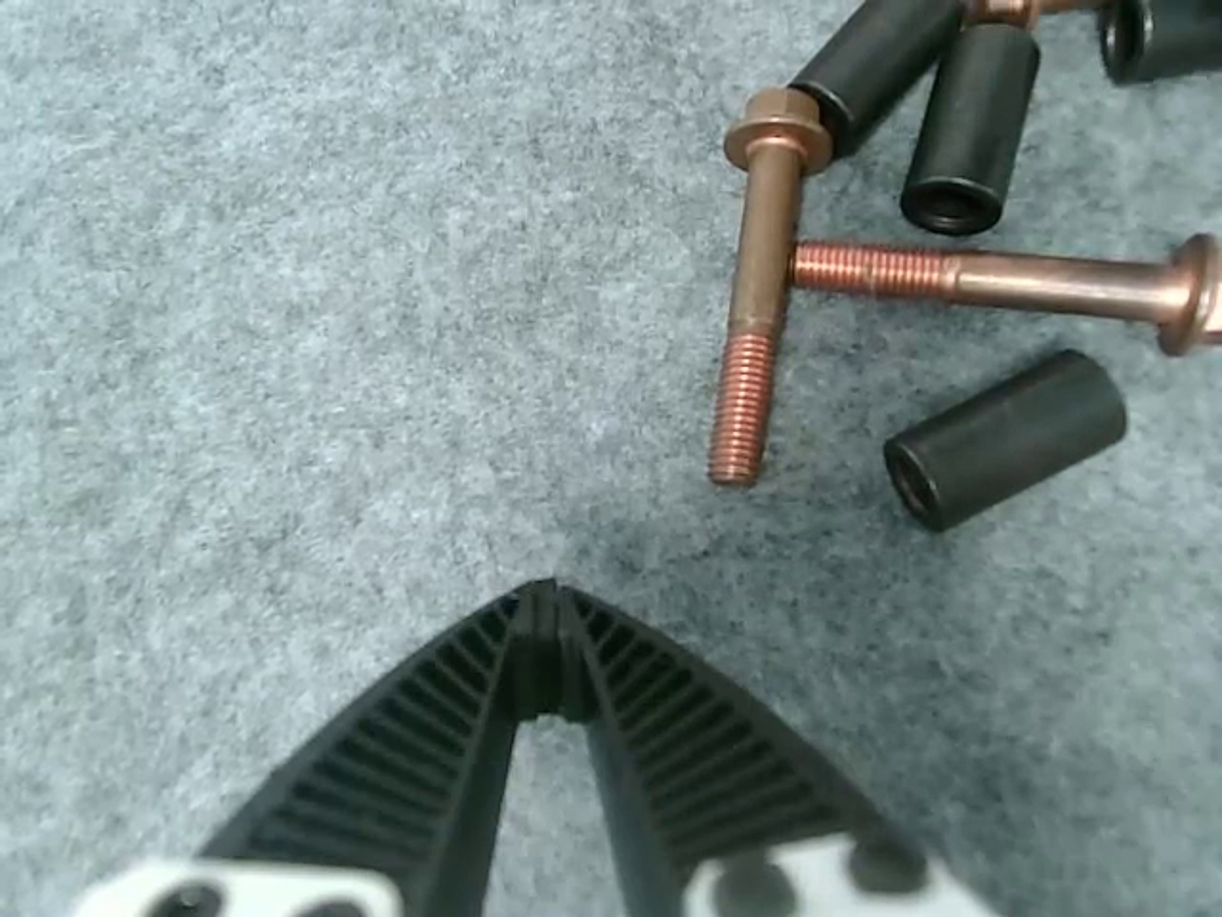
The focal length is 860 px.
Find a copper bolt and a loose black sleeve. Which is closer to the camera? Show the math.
Copper bolt: pixel (755, 285), depth ~ 15.9 cm
Loose black sleeve: pixel (1007, 438), depth ~ 13.8 cm
Comparison: 13.8 < 15.9
Answer: loose black sleeve
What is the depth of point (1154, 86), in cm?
16.8
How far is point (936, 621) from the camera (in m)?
0.148
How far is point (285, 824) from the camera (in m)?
0.082
